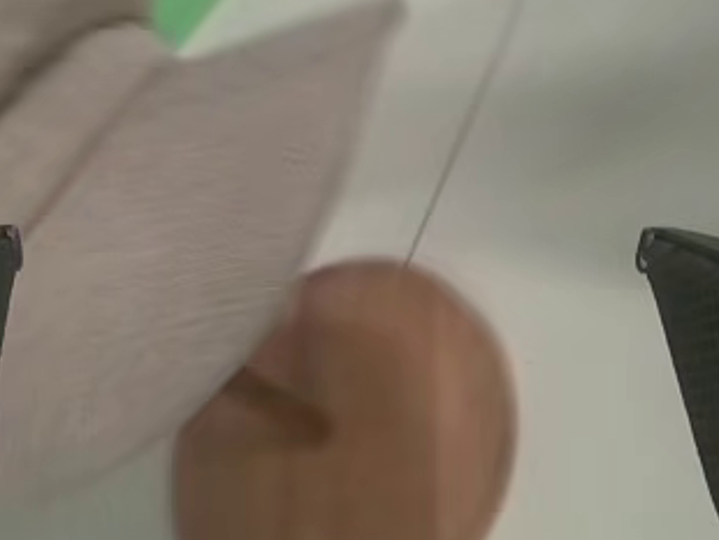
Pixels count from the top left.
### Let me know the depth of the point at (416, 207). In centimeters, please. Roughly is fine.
38

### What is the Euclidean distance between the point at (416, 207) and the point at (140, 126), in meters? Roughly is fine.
0.20

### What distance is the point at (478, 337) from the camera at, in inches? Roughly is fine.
13

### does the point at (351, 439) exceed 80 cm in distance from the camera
no

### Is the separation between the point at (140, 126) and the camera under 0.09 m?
no

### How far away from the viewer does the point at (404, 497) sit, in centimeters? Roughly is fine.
32

